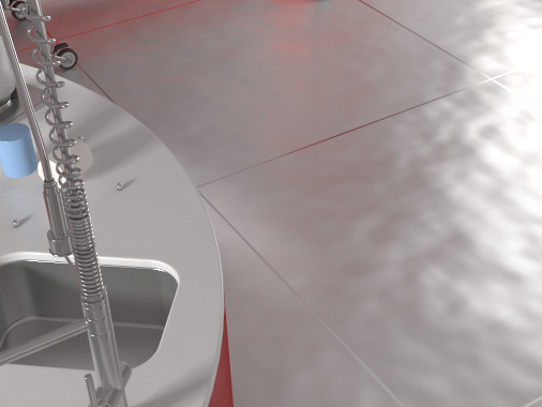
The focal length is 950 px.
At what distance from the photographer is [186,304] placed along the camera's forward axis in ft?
6.06

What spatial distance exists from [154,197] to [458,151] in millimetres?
1974

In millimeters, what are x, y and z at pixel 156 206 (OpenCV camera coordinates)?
(-254, 6, 2110)

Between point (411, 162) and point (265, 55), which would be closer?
point (411, 162)

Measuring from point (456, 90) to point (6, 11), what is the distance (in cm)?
241

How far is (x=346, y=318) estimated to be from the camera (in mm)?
3066

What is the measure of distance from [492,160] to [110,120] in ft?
6.11

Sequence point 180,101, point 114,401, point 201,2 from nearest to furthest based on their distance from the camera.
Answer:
point 114,401, point 180,101, point 201,2

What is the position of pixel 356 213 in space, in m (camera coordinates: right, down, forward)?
(0.31, 0.04, 3.51)

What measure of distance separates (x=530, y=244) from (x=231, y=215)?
1.08 m

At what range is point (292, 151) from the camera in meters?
3.85

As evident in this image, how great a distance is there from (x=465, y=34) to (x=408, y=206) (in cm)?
143

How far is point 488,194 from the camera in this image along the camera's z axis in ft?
11.7

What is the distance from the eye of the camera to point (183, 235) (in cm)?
202

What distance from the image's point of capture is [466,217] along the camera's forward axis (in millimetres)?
3468

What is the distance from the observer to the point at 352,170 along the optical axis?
3.73 metres

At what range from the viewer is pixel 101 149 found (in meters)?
2.30

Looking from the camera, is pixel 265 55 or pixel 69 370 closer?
pixel 69 370

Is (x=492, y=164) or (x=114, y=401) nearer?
(x=114, y=401)

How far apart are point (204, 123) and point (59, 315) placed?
2055 millimetres

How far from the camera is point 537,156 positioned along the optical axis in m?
3.77

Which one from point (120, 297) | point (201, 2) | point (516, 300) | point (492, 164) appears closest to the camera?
point (120, 297)

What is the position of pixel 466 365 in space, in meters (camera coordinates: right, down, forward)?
(0.59, 0.49, 2.88)
